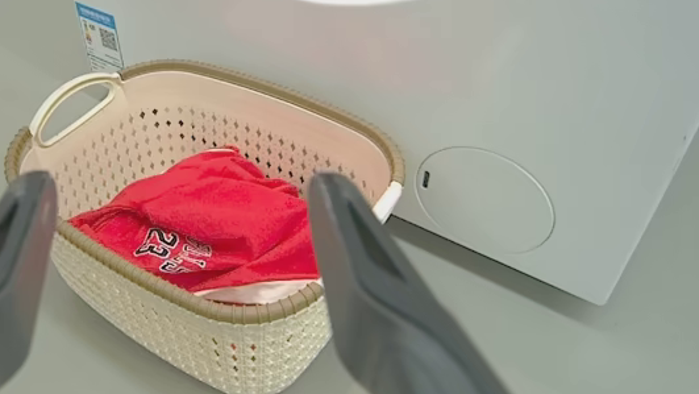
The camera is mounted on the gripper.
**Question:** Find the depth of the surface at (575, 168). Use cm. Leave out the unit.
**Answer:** 51.5

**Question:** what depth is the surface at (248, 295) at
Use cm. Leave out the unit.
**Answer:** 47.7

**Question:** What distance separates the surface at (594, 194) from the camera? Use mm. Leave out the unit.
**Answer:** 523

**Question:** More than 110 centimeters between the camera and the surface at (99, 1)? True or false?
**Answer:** False.

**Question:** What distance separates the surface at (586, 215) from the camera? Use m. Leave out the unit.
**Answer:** 0.537

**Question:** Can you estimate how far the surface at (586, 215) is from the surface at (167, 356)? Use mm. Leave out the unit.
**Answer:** 325

